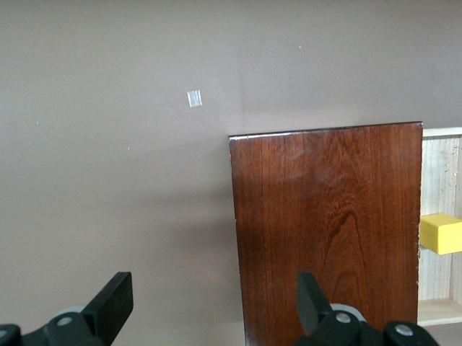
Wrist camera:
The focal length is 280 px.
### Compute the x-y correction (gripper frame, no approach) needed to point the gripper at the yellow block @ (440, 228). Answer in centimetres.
It's 33.3 centimetres to the right and 4.3 centimetres down.

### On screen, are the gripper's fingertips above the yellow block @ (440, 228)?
No.

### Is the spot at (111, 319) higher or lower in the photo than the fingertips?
In the photo, the spot at (111, 319) appears lower than the fingertips.

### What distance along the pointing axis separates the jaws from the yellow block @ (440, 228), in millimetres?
That'd be 266 millimetres.

